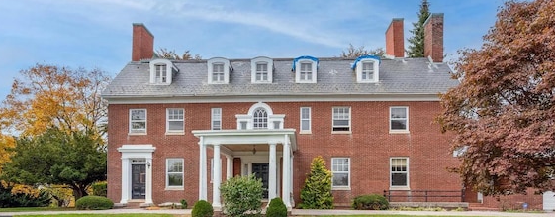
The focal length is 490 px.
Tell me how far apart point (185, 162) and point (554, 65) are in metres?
17.6

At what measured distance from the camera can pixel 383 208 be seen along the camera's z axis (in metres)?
22.5

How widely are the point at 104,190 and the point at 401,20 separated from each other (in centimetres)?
2006

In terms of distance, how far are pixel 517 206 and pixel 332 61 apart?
11689 mm

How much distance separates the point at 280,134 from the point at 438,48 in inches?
495

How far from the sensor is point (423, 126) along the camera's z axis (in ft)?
78.6

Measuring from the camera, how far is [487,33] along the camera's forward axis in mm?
15377

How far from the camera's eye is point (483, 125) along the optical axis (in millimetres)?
13814

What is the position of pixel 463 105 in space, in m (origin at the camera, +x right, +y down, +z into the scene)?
(5.92, -0.09, 15.34)

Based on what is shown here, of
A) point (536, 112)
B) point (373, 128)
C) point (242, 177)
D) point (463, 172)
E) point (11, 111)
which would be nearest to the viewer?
point (536, 112)

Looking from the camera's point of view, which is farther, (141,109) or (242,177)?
(141,109)

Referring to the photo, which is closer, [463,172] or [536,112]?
[536,112]

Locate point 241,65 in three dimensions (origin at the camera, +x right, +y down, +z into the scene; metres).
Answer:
(-1.97, -2.36, 26.99)

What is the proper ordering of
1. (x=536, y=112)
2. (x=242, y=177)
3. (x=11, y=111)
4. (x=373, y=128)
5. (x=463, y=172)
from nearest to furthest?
(x=536, y=112) < (x=463, y=172) < (x=242, y=177) < (x=373, y=128) < (x=11, y=111)

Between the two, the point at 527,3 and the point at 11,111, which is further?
the point at 11,111

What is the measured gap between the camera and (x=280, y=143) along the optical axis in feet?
62.4

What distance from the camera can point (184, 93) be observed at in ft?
81.8

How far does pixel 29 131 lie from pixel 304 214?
21.2m

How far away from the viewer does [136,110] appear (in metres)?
25.3

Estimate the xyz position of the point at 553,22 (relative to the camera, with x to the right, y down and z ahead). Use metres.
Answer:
(7.46, -2.33, 12.97)

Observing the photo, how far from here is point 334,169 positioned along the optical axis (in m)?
24.3

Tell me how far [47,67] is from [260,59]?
16.7 m

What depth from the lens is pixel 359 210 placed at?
21796mm
